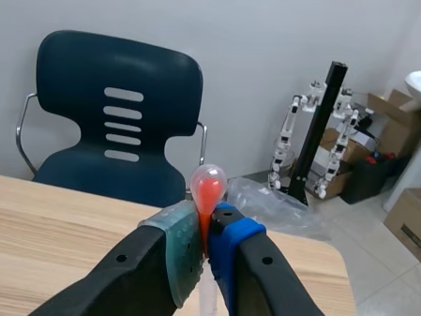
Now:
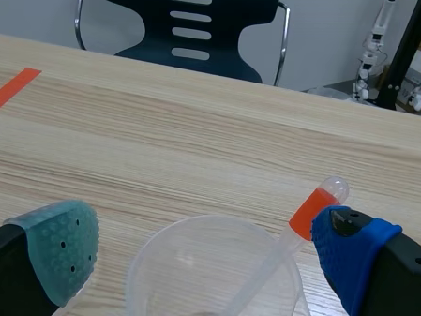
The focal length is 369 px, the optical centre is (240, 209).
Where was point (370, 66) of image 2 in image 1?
[281, 161]
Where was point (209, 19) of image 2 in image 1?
[139, 129]
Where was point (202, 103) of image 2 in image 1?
[129, 230]
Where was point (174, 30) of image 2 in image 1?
[108, 136]
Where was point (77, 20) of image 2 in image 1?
[18, 128]
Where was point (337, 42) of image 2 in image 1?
[252, 141]
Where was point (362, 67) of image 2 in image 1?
[274, 161]
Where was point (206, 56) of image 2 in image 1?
[136, 158]
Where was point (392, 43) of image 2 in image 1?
[297, 143]
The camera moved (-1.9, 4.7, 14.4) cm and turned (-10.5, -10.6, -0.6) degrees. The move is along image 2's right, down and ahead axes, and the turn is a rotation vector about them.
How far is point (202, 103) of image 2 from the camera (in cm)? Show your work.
Match in image 1: (129, 230)
Lens distortion: small
With the camera's turn undone = (129, 230) rotated by (10.5, 10.6, 0.6) degrees = (200, 162)
Disparity in y = 162 - 103 = 59 px
Pixels from centre = 162 - 209 = -47 px
Depth = (focal length × move down - pixels from centre × move ahead) / disparity = (369 × 4.7 - (-47) × 14.4) / 59 = (1734.3 - (-676.8)) / 59 = 2411.1 / 59 = 40.9 cm
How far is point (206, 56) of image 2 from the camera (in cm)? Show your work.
Match in image 1: (136, 158)
Lens distortion: small
With the camera's turn undone = (136, 158) rotated by (10.5, 10.6, 0.6) degrees = (205, 89)
Disparity in y = 89 - 56 = 33 px
Pixels from centre = 89 - 209 = -120 px
Depth = (focal length × move down - pixels from centre × move ahead) / disparity = (369 × 4.7 - (-120) × 14.4) / 33 = (1734.3 - (-1728)) / 33 = 3462.3 / 33 = 104.9 cm
